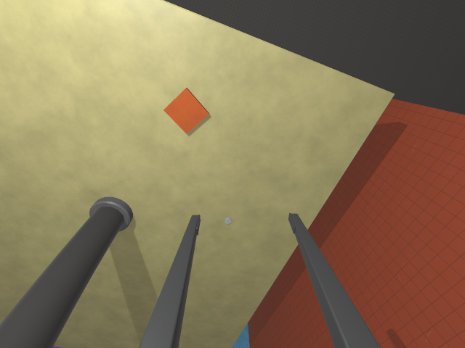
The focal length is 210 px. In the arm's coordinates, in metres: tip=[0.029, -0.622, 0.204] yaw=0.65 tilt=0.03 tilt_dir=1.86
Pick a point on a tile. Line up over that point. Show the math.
Tile: at (186, 111)
Where the gripper would land: (232, 119)
Error right in the picture ≈ -0.087 m
Error up in the picture ≈ 0.018 m
Picture right, in the arm's axes = (cos(yaw), sin(yaw)) = (cos(0.65), sin(0.65)) = (0.796, 0.605)
Picture up, in the arm's axes = (-sin(yaw), cos(yaw)) = (-0.605, 0.796)
Move = error right * picture right + error up * picture up = -0.087 * (0.796, 0.605) + 0.018 * (-0.605, 0.796) = (-0.080, -0.038) m
Target = tip + move = (0.029, -0.622) + (-0.080, -0.038) = (-0.051, -0.660) m
Length of the move = sqrt((-0.080)^2 + (-0.038)^2) = 0.089 m
Already lined up (within 0.02 m)? 0.089 >= 0.02, so no
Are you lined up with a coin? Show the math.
Coin: at (227, 220)
Where the gripper would land: (232, 119)
Error right in the picture ≈ -0.015 m
Error up in the picture ≈ -0.248 m
Picture right, in the arm's axes = (cos(yaw), sin(yaw)) = (cos(0.65), sin(0.65)) = (0.796, 0.605)
Picture up, in the arm's axes = (-sin(yaw), cos(yaw)) = (-0.605, 0.796)
Move = error right * picture right + error up * picture up = -0.015 * (0.796, 0.605) + (-0.248) * (-0.605, 0.796) = (0.138, -0.206) m
Target = tip + move = (0.029, -0.622) + (0.138, -0.206) = (0.167, -0.828) m
Length of the move = sqrt(0.138^2 + (-0.206)^2) = 0.248 m
Lined up (within 0.02 m)? 0.248 >= 0.02, so no
